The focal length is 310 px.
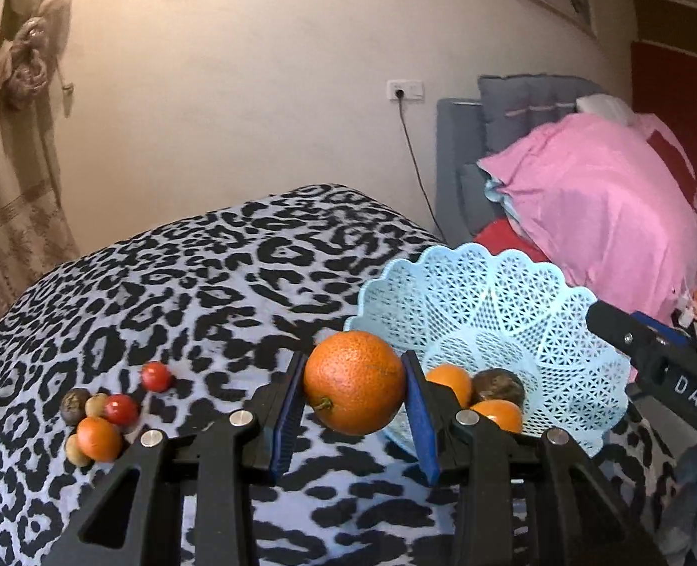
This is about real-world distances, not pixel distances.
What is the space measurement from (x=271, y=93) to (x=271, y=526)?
3.985ft

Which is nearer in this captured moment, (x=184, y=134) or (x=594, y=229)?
(x=594, y=229)

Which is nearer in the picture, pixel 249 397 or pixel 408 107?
pixel 249 397

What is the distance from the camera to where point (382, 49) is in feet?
3.271

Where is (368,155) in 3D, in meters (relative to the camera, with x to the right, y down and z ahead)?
(0.081, -0.541, 1.226)

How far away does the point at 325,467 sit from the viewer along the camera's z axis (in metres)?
0.173

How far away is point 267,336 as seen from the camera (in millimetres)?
269

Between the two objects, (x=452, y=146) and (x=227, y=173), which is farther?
(x=452, y=146)

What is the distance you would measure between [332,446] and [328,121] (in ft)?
3.877

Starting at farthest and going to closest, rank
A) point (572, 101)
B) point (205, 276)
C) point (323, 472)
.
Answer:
point (572, 101) → point (205, 276) → point (323, 472)

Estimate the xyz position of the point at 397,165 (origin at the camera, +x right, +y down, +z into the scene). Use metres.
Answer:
(0.217, -0.523, 1.295)

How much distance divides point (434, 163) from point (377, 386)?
56.78 inches

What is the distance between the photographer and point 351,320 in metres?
0.209

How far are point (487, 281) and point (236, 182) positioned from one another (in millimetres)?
1076

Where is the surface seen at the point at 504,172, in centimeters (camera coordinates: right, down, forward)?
(63.6, -45.0, 108.6)

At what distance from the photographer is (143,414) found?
0.657ft

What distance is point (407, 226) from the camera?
0.429 m

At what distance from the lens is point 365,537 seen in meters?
0.134

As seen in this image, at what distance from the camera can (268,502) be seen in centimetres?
15.3

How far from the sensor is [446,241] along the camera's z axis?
1.460m

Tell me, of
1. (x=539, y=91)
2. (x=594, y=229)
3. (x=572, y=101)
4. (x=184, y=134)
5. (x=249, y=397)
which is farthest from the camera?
(x=572, y=101)

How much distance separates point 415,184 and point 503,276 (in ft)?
3.940

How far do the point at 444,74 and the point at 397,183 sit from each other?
58.8cm
